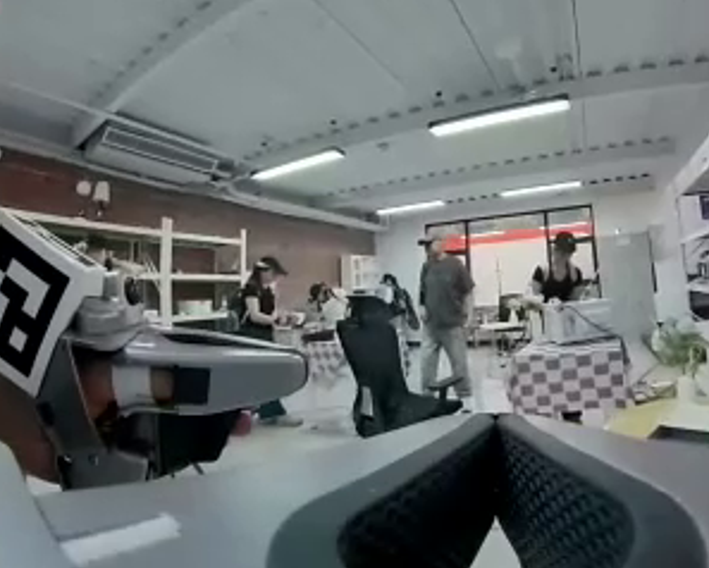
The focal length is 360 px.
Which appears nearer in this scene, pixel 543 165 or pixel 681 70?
pixel 681 70

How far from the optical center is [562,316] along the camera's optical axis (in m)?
1.922

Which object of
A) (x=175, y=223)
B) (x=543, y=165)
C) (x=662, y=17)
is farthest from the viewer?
(x=175, y=223)

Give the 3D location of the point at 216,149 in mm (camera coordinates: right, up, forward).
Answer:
(-1646, 1464, 4136)

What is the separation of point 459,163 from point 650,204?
114.21 inches

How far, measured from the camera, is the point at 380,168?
15.440 ft

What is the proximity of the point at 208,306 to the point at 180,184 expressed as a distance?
1.544 meters

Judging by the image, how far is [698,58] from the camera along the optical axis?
5.167 ft

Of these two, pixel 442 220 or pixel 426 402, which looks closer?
pixel 426 402

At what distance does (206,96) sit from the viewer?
3.032m

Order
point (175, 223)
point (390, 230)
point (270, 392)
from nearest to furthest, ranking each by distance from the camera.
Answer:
point (270, 392) → point (175, 223) → point (390, 230)

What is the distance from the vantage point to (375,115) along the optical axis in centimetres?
331.0

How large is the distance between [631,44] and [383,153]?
117.14 inches

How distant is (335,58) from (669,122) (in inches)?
141.82

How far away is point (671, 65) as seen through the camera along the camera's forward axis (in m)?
1.753

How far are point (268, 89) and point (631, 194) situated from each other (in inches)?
189.77

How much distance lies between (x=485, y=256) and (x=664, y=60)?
334.6cm

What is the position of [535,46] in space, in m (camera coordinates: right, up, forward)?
(1.169, 1.701, 1.979)

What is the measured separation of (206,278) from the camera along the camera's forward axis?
429.7 centimetres

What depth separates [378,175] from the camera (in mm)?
4996

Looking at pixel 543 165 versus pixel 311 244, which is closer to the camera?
pixel 543 165

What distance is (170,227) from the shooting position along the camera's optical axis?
3.827 m

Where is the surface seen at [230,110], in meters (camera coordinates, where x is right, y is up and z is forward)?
(-1.242, 1.546, 3.303)
